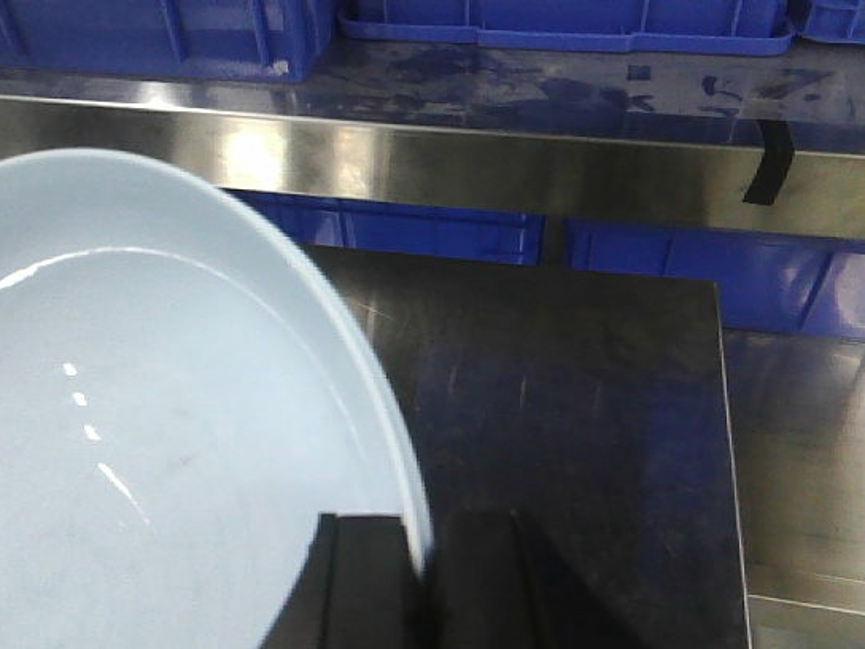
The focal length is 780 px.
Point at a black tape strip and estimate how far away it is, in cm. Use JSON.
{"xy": [768, 159], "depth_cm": 48.6}
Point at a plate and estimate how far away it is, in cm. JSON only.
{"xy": [104, 478], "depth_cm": 17.1}
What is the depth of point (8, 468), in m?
0.17
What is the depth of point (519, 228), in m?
0.99
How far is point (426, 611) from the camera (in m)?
0.10
